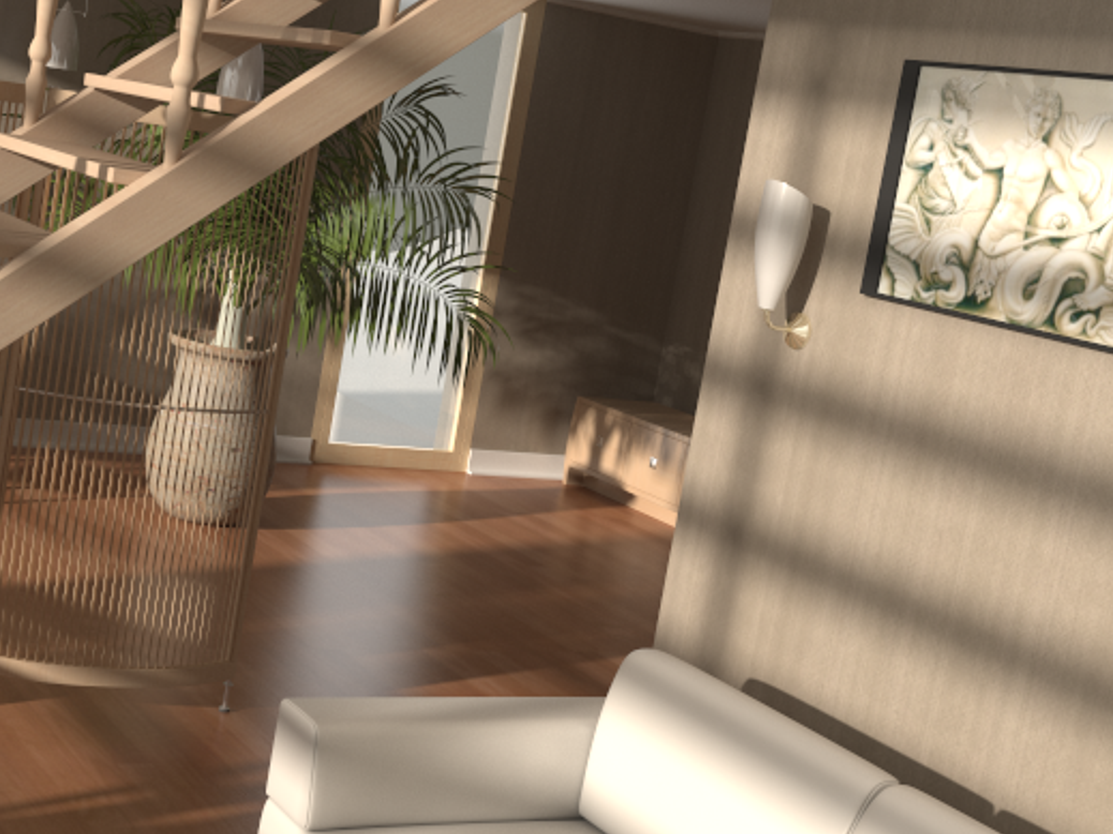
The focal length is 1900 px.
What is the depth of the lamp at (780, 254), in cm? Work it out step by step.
Opposite edges: (791, 185), (785, 342)
Real span: about 33.8 cm
Span in pixels = sqrt((791 - 785)^2 + (342 - 185)^2) = 157 px
Depth = focal length * real span / span in pixels = 1900 * 33.8 / 157 = 409.0 cm
